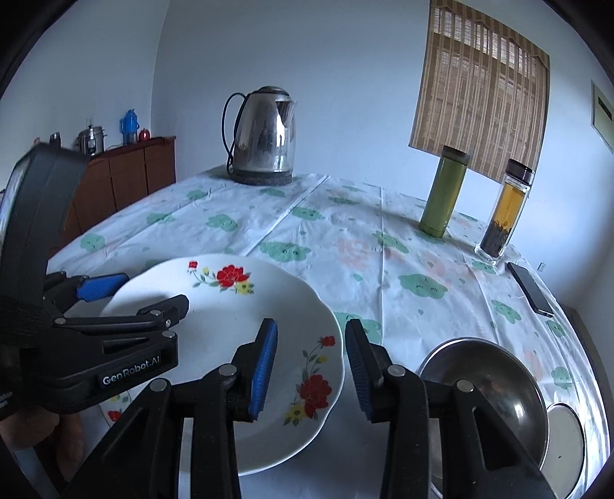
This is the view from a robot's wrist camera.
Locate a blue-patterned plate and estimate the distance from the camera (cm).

There isn't a blue-patterned plate in this view.

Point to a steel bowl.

487,376

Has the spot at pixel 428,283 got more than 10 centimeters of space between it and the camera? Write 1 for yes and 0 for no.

1

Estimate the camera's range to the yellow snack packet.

I can't tell, because I don't see any yellow snack packet.

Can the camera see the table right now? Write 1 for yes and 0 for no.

1

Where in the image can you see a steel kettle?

264,134

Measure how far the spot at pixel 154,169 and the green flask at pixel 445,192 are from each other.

The 3D distance between the spot at pixel 154,169 and the green flask at pixel 445,192 comes to 234.2 centimeters.

